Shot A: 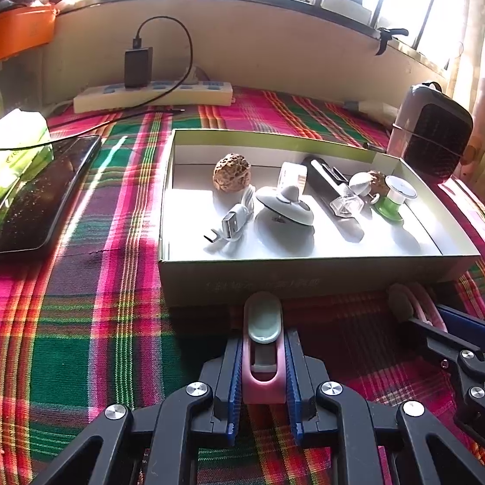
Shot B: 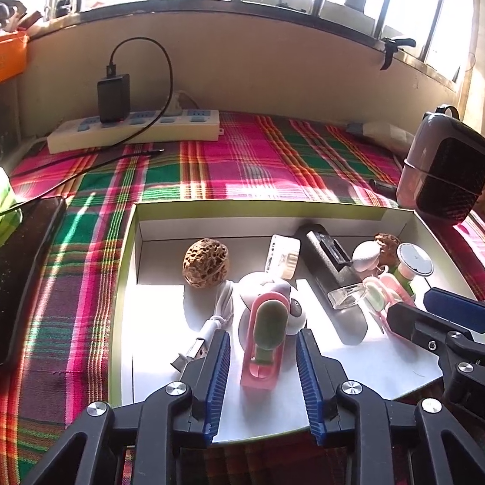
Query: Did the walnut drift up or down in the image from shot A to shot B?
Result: down
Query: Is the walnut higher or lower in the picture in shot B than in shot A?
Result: lower
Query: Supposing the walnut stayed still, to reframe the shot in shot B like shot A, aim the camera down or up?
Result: down
